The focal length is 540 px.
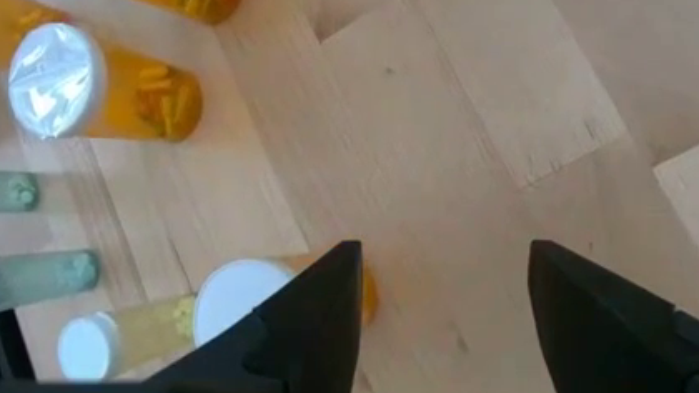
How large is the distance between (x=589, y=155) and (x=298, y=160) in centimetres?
12.5

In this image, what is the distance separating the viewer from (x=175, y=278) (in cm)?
27.8

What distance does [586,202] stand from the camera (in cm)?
19.6

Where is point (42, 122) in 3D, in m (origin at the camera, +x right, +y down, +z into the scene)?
(-0.116, -0.029, 0.217)

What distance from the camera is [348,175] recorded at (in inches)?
9.36

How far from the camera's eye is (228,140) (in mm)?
264

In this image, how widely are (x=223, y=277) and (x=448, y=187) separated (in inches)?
3.71

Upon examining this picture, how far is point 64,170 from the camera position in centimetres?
30.9

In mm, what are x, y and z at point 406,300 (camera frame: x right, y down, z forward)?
(25, 43, 227)

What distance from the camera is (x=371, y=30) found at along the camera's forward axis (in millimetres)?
233

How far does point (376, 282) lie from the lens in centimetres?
23.3

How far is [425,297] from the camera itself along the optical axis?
22.4 centimetres

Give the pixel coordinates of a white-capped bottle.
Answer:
(245, 300)

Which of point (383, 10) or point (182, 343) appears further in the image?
point (182, 343)

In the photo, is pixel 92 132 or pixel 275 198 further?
pixel 275 198

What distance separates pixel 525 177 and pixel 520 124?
0.069 ft

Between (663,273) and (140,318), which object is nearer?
(663,273)

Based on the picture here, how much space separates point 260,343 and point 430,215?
163 millimetres
